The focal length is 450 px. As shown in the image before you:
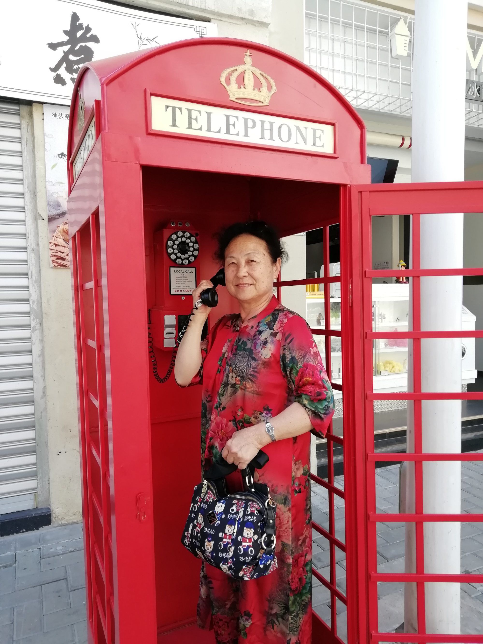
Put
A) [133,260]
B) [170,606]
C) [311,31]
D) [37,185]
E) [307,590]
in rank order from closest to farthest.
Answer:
[133,260], [307,590], [170,606], [37,185], [311,31]

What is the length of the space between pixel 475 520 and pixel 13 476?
12.4 feet

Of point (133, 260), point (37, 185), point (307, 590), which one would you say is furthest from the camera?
point (37, 185)

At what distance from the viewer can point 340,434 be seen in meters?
6.26

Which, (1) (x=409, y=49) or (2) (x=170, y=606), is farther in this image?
(1) (x=409, y=49)

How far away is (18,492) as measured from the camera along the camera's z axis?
4.12m

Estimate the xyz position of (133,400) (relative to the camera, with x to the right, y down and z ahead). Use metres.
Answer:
(-0.37, 0.26, 1.53)

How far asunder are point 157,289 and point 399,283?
4612mm

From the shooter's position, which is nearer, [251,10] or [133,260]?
[133,260]

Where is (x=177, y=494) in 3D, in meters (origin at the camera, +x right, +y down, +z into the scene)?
(-0.38, 1.02, 2.69)

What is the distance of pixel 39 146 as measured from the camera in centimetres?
400

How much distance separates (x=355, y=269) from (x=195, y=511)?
1.21 m

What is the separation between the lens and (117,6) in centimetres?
400

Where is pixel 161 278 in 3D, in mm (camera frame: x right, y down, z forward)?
(-441, -238, 2508)

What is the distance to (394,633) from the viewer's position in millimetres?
2297

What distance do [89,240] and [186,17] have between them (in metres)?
3.26

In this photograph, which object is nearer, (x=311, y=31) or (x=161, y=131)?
(x=161, y=131)

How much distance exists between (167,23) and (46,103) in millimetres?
1342

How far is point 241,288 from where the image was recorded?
2.05 m

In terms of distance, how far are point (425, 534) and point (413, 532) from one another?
2.4 inches

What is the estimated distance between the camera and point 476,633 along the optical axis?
2.74m

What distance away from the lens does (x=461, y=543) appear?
12.6ft

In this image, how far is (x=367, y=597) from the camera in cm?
201
